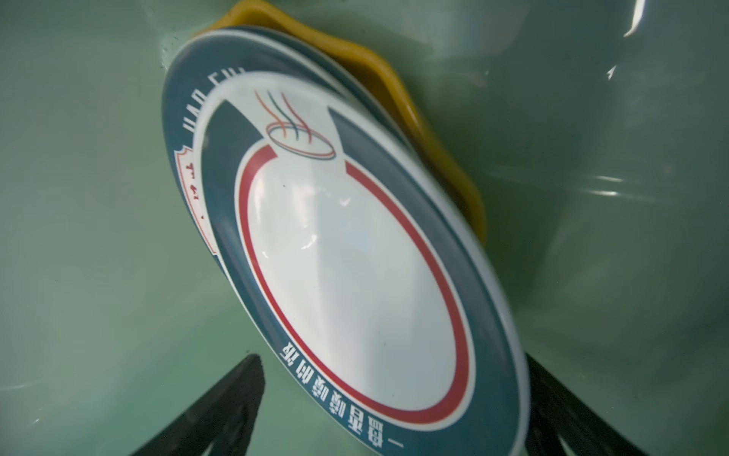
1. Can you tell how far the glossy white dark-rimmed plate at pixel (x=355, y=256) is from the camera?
9.6 cm
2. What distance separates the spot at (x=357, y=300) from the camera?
10.9 cm
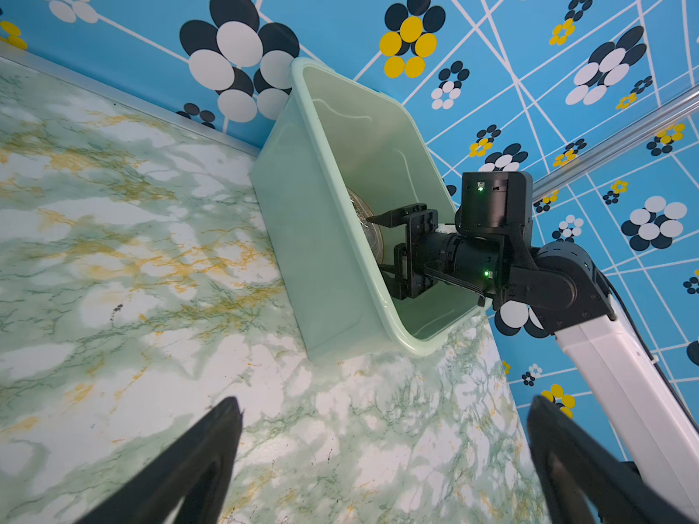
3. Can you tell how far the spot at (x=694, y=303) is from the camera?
51.3 cm
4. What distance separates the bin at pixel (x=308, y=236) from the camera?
35.6 cm
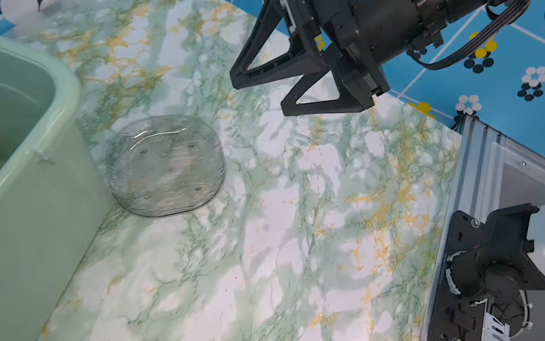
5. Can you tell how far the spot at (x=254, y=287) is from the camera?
39.1 cm
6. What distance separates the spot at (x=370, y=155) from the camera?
50.9 cm
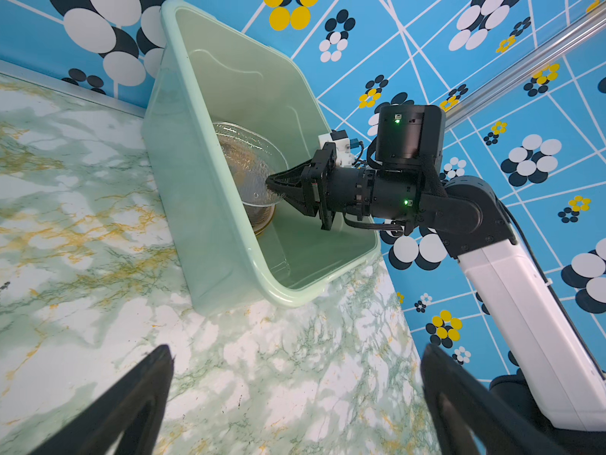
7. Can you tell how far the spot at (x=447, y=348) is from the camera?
73.0 cm
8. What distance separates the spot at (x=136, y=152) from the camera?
38.0 cm
